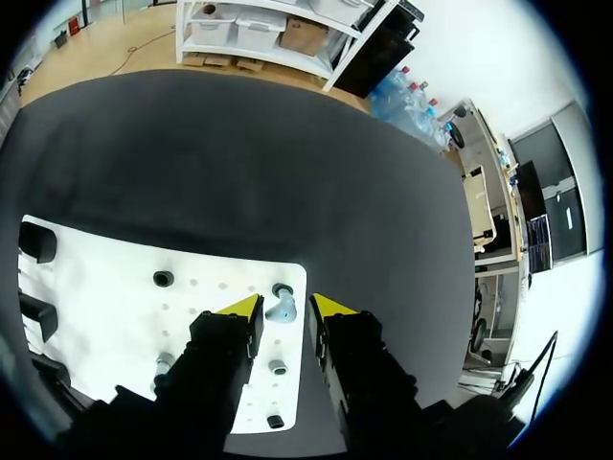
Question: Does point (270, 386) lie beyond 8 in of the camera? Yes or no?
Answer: no

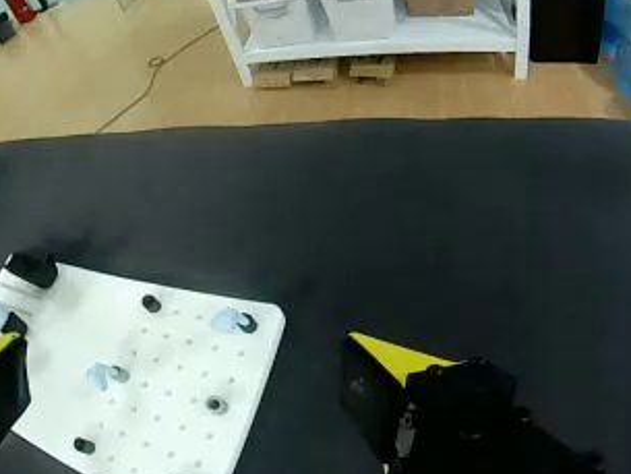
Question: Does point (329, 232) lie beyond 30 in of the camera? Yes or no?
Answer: no

